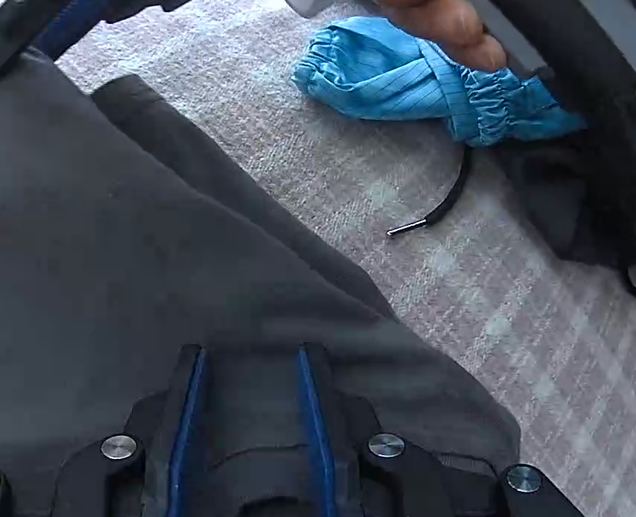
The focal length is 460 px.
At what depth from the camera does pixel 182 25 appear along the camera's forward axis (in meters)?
0.200

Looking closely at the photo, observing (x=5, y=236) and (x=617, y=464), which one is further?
(x=617, y=464)

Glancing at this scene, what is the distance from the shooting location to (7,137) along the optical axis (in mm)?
125

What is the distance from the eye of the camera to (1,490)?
2.27 inches

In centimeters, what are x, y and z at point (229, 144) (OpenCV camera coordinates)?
(-3.8, -4.9, 19.3)

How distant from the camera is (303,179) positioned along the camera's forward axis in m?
0.199

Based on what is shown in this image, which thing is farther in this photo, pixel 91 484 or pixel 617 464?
pixel 617 464

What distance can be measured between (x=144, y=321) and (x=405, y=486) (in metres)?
0.083

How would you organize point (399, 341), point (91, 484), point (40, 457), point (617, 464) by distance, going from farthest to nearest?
point (617, 464) > point (399, 341) > point (40, 457) > point (91, 484)

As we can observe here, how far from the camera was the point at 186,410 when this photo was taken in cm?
9.0

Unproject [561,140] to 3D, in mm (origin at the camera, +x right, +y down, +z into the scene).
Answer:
(143, -65, 232)

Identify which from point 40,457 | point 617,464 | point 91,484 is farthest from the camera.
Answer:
point 617,464

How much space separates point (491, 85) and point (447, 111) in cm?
2.9

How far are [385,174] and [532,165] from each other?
9.5 centimetres

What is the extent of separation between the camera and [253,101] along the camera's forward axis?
0.205m

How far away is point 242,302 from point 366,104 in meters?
0.128

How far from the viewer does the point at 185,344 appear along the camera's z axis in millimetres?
115

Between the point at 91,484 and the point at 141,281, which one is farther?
the point at 141,281

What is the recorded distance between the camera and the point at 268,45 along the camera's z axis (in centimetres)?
21.1

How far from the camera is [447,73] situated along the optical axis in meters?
0.213

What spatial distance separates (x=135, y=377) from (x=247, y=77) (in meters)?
0.147

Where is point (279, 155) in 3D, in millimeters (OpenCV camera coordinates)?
(-17, -46, 199)

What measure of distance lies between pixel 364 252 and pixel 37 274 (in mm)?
129
